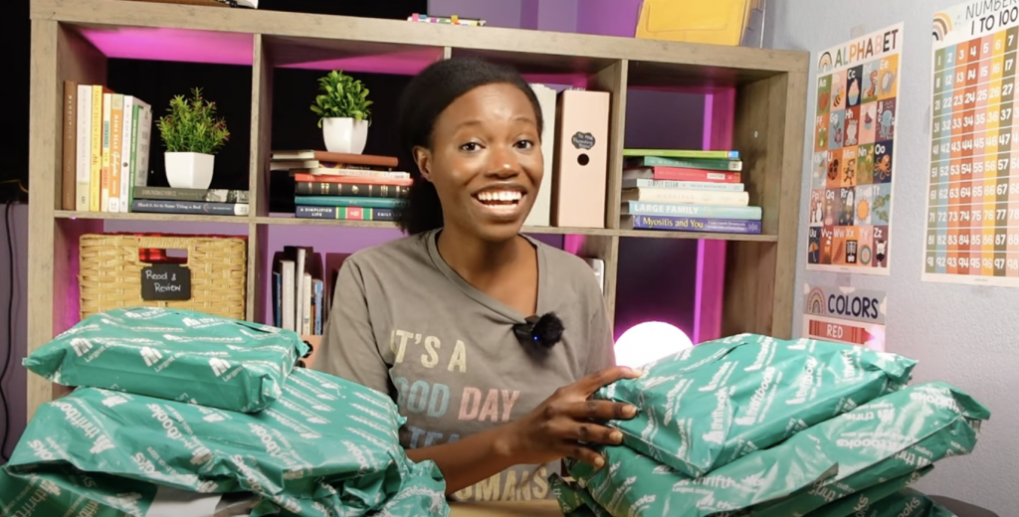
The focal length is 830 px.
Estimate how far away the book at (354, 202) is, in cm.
205.1
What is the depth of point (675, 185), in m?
2.18
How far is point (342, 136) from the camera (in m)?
2.13
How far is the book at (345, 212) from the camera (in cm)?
204.9
